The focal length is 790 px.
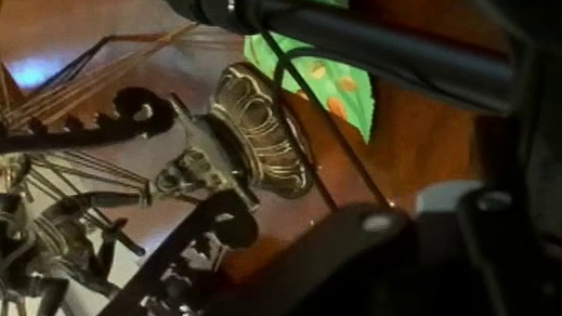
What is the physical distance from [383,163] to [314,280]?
29.3 cm

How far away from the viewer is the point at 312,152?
1.460ft

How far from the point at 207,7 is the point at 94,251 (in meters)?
0.135

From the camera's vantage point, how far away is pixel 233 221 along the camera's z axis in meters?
0.431

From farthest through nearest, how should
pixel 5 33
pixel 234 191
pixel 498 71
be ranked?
pixel 5 33 → pixel 234 191 → pixel 498 71

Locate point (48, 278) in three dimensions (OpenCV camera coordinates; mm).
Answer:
(-106, 55, 399)

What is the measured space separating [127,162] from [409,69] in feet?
0.780

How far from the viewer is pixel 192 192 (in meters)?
0.455

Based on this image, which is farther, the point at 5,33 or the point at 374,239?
the point at 5,33

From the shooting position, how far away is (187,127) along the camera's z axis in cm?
46.0

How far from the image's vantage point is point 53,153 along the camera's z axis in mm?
433

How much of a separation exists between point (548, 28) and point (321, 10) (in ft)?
0.659

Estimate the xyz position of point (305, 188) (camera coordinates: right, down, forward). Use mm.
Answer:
(15, 17, 462)

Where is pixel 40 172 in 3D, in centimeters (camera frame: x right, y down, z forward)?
(-12.0, 0.6, 43.2)

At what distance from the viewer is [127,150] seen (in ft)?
1.538

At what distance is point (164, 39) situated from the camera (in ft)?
1.710

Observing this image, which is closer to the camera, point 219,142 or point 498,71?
point 498,71

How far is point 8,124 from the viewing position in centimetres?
44.1

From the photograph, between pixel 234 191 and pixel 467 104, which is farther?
pixel 234 191

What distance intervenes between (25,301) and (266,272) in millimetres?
314

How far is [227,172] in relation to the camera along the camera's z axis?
0.447 meters

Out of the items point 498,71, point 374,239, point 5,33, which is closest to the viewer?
point 374,239

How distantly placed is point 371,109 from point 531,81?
233 mm
